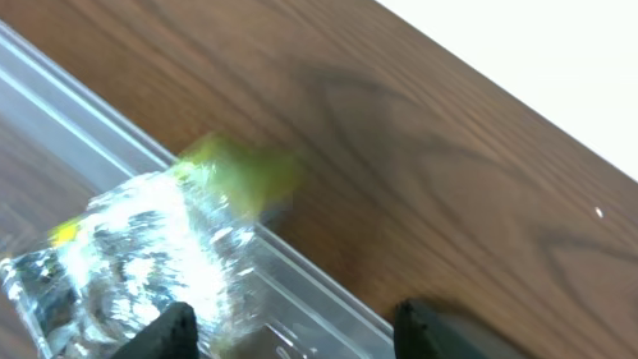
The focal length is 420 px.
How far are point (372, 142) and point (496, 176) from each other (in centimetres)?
10.1

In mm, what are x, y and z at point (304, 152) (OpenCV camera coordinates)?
(-10, -17, 270)

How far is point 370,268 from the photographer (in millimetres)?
256

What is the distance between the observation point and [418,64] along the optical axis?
329 millimetres

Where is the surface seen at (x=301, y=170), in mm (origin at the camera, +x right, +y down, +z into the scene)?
(-12, -6, 265)

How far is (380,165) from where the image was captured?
0.285 metres

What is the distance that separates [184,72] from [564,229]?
0.294m

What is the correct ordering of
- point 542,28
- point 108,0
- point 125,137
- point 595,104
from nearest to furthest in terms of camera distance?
point 125,137 → point 108,0 → point 542,28 → point 595,104

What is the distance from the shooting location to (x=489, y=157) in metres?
0.318

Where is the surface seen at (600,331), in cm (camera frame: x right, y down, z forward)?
(19.4, 10.5, 29.6)

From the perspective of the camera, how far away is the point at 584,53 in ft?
0.955

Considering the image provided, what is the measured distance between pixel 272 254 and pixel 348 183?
0.070 m

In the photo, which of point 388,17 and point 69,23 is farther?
point 388,17

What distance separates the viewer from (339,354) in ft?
0.752

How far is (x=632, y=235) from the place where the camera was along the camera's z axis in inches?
13.27

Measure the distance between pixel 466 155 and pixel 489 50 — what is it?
85mm

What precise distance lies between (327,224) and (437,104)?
13.5 cm

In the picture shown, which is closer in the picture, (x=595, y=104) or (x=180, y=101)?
(x=180, y=101)

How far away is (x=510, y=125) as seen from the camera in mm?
336

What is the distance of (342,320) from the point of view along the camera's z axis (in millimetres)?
238

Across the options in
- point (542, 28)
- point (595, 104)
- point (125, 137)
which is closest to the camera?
point (125, 137)

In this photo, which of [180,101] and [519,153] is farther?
[519,153]

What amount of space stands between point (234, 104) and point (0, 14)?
14.8 cm
